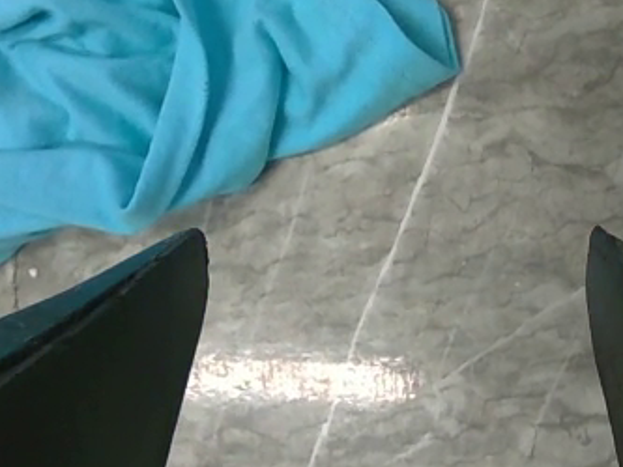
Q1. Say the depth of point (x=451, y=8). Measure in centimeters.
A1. Approximately 26.5 centimeters.

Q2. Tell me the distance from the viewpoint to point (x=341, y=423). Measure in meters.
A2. Approximately 0.293 meters.

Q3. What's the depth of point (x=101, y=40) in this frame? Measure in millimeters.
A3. Approximately 284 millimeters.

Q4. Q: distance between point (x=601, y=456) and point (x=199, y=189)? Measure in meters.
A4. Approximately 0.177 meters.

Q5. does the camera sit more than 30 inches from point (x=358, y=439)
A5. No.

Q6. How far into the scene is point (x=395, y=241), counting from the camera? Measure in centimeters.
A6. Approximately 28.0 centimeters.

